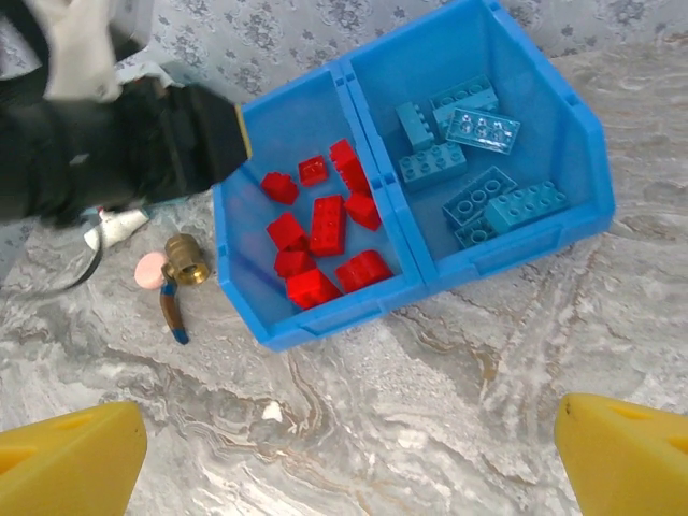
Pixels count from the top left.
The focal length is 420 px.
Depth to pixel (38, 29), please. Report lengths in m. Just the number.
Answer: 0.200
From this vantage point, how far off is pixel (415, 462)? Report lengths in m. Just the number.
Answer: 0.332
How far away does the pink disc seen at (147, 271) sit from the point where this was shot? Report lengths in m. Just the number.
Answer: 0.513
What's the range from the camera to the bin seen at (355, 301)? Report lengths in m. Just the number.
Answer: 0.354
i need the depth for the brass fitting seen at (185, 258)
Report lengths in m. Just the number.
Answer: 0.478
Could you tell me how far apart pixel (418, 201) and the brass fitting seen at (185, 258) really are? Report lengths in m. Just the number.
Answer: 0.269
